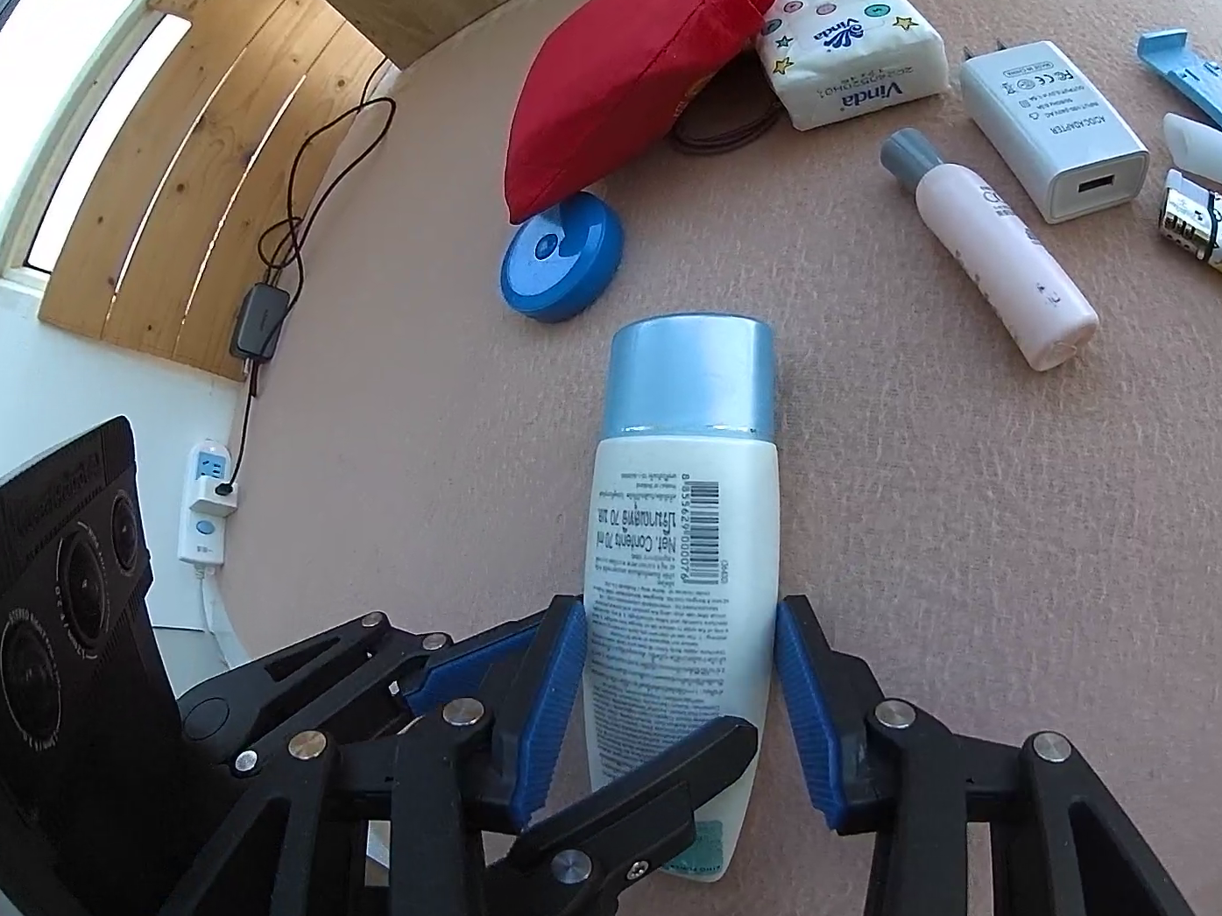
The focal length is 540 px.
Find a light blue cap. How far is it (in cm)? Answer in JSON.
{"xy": [691, 376], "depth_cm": 11.9}
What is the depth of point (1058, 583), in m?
0.095
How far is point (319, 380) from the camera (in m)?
0.298
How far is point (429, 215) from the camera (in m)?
0.258
